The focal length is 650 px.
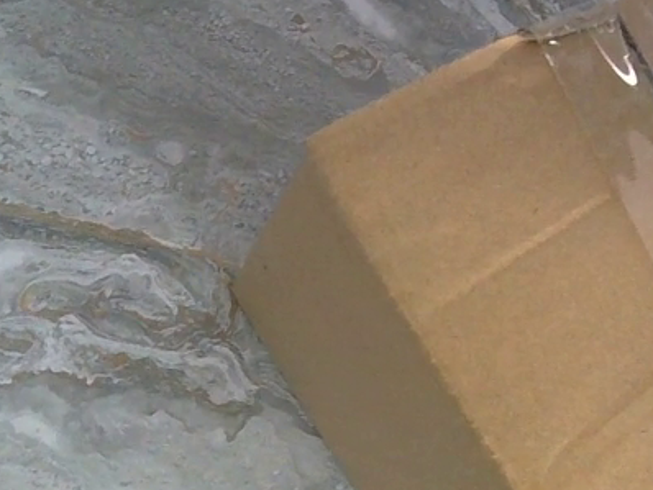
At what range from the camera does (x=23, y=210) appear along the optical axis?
25.1cm

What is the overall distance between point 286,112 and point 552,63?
18.0cm

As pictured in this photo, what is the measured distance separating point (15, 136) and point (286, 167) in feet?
0.335

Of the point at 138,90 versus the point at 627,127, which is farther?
the point at 138,90

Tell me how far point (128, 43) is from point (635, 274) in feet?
0.750

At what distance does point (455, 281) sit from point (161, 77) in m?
0.204

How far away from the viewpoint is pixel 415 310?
10.6 centimetres

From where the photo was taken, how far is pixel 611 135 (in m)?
0.119

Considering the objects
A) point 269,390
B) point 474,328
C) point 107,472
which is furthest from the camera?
point 269,390

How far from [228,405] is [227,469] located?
2.4 cm

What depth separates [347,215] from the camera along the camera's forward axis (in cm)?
10.8

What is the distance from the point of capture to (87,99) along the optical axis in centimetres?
26.6

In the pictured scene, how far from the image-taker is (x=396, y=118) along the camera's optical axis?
0.355ft

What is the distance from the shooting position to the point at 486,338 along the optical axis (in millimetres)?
106

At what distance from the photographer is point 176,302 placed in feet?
0.843

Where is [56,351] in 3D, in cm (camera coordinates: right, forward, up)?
(-9.8, 24.2, -3.9)

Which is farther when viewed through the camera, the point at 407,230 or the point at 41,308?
the point at 41,308

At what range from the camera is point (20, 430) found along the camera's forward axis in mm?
233

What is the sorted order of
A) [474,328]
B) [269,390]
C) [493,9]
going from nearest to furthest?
[474,328]
[269,390]
[493,9]

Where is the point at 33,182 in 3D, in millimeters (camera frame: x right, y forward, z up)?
(-108, 254, 23)

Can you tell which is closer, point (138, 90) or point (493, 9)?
point (138, 90)

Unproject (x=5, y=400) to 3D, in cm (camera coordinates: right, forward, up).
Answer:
(-11.3, 23.4, -5.5)

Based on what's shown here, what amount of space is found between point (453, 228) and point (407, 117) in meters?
0.020
